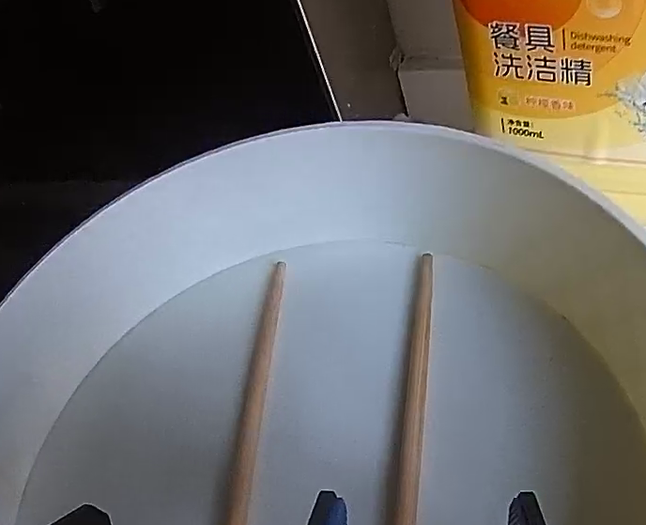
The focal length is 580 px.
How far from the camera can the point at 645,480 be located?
0.484 ft

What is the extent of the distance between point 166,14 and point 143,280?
13.4 centimetres

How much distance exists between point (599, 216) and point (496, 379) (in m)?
0.068

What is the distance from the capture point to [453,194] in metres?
0.210

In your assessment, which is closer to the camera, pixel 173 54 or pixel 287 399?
pixel 287 399

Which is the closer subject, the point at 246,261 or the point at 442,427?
the point at 442,427

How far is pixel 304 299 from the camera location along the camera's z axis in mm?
241

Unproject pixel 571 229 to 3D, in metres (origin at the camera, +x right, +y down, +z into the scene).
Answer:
(0.077, -0.012, 0.171)

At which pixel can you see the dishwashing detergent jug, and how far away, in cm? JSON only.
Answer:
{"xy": [621, 21], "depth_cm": 17.0}

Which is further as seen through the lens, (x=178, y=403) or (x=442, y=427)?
(x=178, y=403)

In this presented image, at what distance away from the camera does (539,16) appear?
0.605 feet

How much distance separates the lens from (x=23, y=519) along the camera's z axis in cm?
21.7

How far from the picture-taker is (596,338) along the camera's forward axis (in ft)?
0.590

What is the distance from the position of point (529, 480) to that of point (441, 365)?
53 mm

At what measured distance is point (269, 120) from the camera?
302 mm

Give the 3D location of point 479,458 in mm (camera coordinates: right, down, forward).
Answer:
(49, 62, 172)

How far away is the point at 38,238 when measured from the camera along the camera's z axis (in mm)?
430
